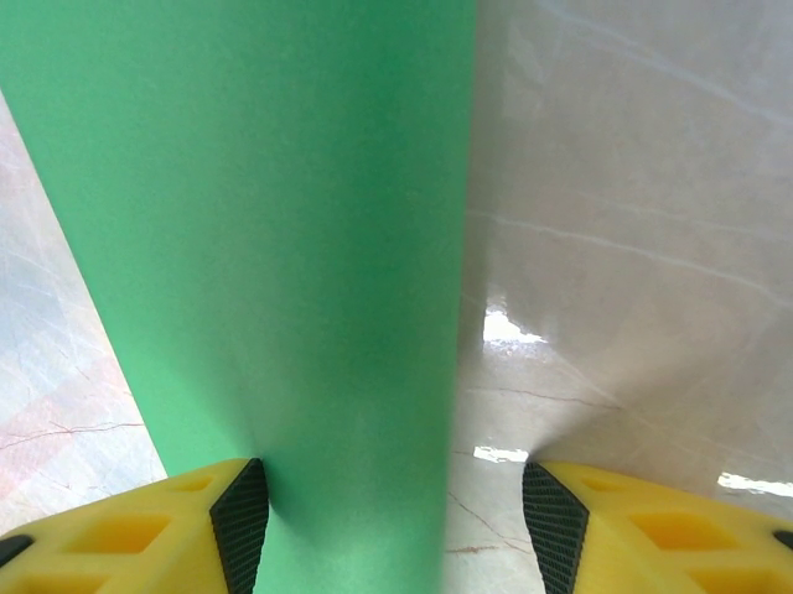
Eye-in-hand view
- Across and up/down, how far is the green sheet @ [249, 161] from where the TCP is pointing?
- 2.3 cm left and 5.9 cm up
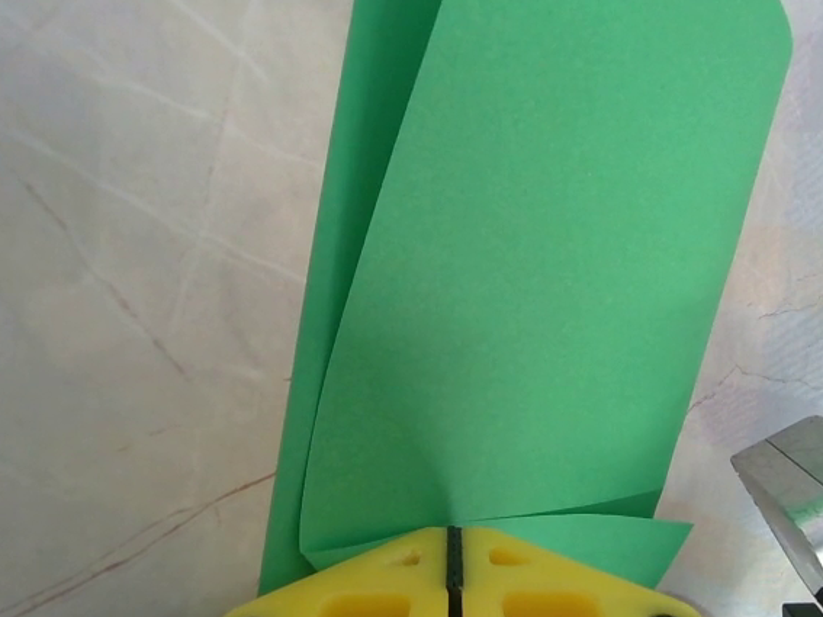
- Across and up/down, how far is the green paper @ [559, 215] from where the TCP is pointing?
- 1.8 cm right and 5.0 cm up
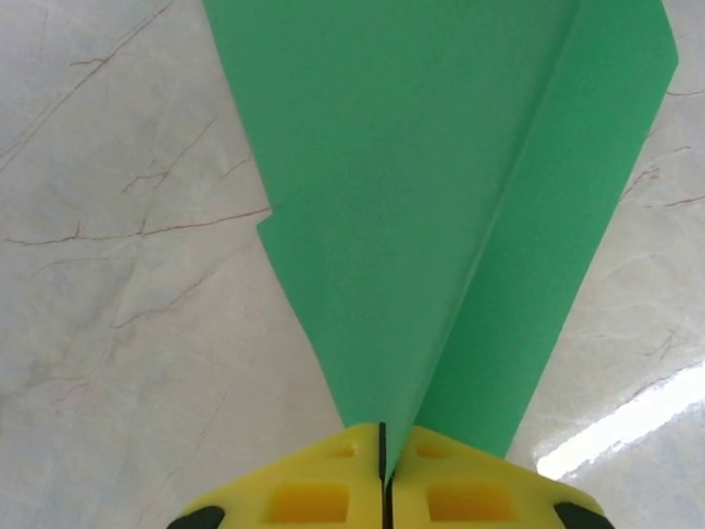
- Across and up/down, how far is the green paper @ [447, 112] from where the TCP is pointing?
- 1.3 cm right and 5.4 cm up
